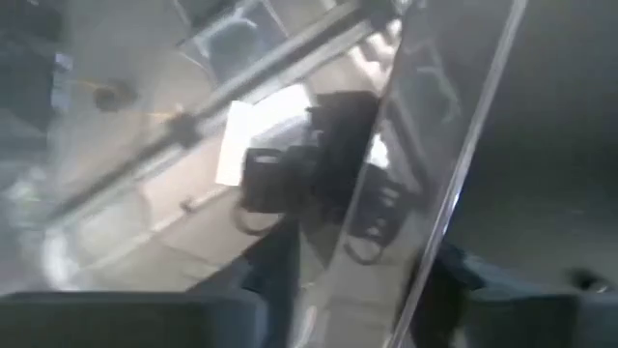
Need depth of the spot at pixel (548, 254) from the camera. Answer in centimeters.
Its depth is about 14.9 cm.

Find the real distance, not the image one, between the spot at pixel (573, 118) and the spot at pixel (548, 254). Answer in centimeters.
The distance is about 6.4 cm.

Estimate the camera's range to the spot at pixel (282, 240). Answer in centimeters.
I'd estimate 8.2 cm.

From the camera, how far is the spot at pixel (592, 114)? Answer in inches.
I'd estimate 5.4 in.

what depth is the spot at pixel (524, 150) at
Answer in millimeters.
Its depth is about 142 mm.

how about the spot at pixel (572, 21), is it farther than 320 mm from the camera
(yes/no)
no

